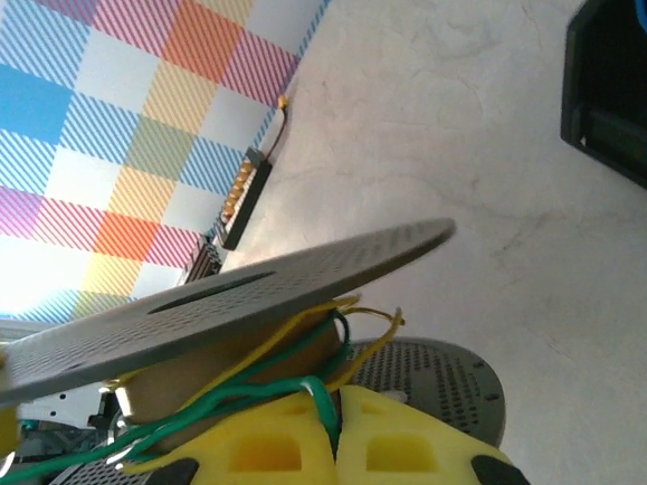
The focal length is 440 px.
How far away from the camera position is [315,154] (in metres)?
0.520

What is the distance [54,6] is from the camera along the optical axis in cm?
53.5

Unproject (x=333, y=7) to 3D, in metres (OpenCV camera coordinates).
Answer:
(0.013, -0.305, 0.568)

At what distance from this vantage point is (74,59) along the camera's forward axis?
0.574 meters

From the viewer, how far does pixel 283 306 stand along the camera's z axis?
0.096 metres

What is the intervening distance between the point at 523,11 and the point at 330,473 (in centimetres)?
35.4

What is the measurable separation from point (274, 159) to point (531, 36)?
374mm

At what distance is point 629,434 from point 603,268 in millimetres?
82

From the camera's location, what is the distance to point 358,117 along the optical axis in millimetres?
462

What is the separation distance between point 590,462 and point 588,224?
12.5 cm

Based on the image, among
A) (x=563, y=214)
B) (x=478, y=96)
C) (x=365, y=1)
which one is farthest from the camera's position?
(x=365, y=1)

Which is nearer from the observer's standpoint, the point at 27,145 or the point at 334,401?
the point at 334,401

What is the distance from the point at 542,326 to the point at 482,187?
107 millimetres

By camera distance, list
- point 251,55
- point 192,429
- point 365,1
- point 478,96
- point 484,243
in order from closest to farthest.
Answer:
point 192,429
point 484,243
point 478,96
point 365,1
point 251,55

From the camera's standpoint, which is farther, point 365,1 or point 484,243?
point 365,1

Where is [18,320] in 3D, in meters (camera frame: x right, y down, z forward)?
(-0.541, 0.138, 0.776)

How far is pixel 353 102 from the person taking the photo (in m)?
0.477

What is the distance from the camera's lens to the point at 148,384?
0.445ft

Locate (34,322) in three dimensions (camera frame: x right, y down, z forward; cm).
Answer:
(-51.7, 14.3, 78.2)

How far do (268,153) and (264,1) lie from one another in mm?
209

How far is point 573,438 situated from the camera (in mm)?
226

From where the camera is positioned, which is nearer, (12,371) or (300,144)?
(12,371)

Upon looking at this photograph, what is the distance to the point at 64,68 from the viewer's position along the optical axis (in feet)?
1.889
